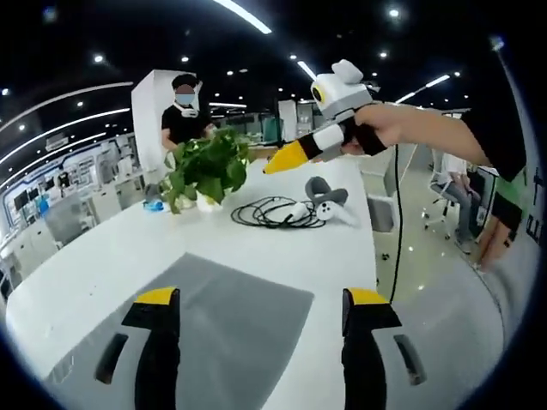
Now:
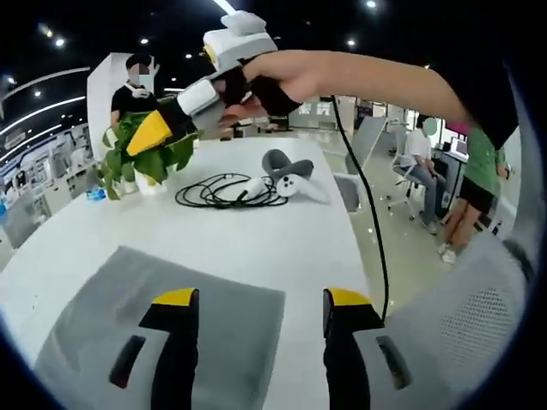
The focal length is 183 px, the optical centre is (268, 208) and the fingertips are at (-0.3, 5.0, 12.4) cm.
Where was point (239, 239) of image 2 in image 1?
[284, 253]
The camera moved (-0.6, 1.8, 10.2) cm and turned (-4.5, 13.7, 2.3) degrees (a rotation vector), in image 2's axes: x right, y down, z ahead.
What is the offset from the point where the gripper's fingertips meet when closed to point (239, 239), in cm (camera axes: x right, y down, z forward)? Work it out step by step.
Match in image 1: (284, 253)
Lens distortion: small
Corrected for the turn = (284, 253) rotated by (4.5, -13.7, -2.3) degrees = (242, 238)
Parallax in x = 242 − 239 = 3 px, too small to triangulate
Depth by eye ≈ 32.1 cm
Right of the camera ≈ -5.2 cm
Down from the camera ≈ 5.7 cm
From the fingertips = (right, down, depth) − fingertips = (-5.2, 5.7, 32.1) − (-0.3, 5.0, 12.4) = (-4.9, 0.7, 19.7) cm
Would closing now pinch that exact spot? no
